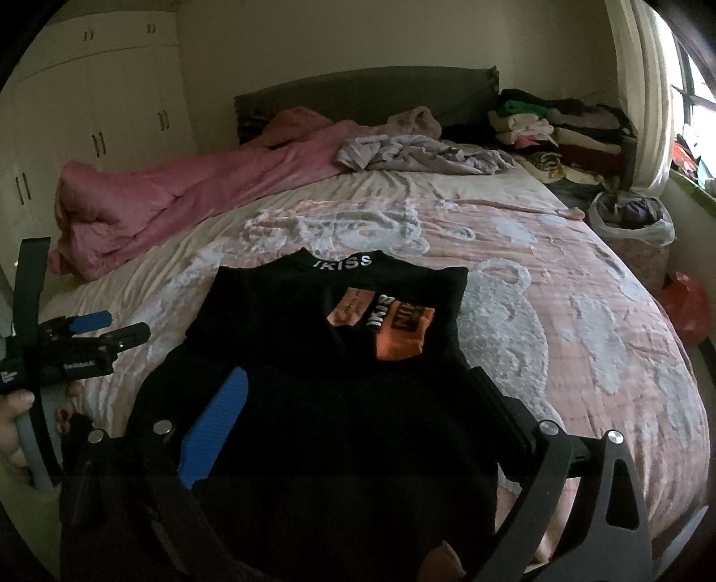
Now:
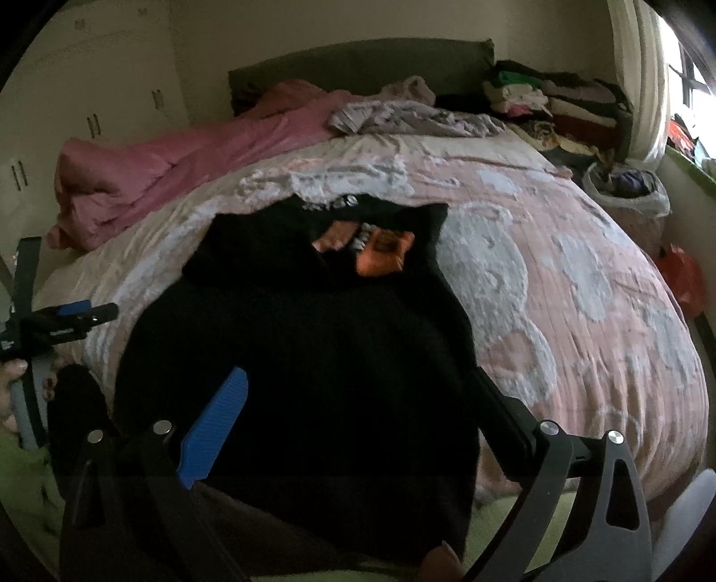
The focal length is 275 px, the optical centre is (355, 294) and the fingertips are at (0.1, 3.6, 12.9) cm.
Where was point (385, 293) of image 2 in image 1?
[406, 384]
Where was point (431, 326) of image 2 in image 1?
[454, 422]
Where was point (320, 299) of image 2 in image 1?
[337, 387]
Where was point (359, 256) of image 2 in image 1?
[378, 336]
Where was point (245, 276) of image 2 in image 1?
[255, 352]
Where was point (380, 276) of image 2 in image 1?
[400, 361]
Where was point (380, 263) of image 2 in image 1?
[400, 345]
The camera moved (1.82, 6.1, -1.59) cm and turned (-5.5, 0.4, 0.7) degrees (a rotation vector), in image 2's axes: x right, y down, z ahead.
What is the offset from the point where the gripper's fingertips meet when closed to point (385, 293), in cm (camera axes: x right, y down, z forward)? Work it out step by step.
Match in image 1: (406, 384)
Lens distortion: small
Without the rotation = (406, 384) rotated by (5.5, -0.4, -0.7) degrees = (404, 355)
Parallax in y = 355 - 293 = 62 px
Pixels from centre = 355 - 294 = 61 px
Depth = (focal length × move down - pixels from centre × move ahead) / parallax = (275 × 6.1 - 61 × (-1.59)) / 62 = (1677.5 - (-96.99)) / 62 = 1774.49 / 62 = 28.6 cm
Right of the camera = (x - centre x) × depth / focal length = (385 - 355) × 28.6 / 275 = 3.1 cm
Down from the camera = (y - centre y) × depth / focal length = (293 - 294) × 28.6 / 275 = -0.1 cm
From the fingertips = (right, down, depth) - fingertips = (3.1, -0.1, 28.6) - (0.1, 3.6, 12.9) = (3.0, -3.7, 15.7) cm
If I closed now, would that point be between the fingertips? no
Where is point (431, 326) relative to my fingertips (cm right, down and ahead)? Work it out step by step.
Match in image 1: (454, 422)
Lens distortion: too large to triangulate
Depth ≈ 24.4 cm
Right of the camera ≈ 6.9 cm
Down from the camera ≈ 2.9 cm
From the fingertips = (right, down, depth) - fingertips = (6.9, 2.9, 24.4) - (0.1, 3.6, 12.9) = (6.8, -0.7, 11.5) cm
If I closed now, would that point be between the fingertips? no
